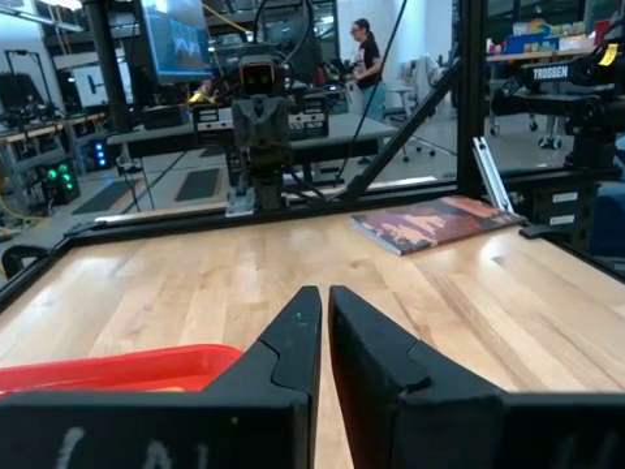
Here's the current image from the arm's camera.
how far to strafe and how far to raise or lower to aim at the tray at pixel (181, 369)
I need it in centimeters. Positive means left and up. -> (+10.5, -18.9)
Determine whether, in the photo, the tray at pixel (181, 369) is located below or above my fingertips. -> below
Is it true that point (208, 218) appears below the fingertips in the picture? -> no
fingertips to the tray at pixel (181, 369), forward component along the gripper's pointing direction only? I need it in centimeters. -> 22.5
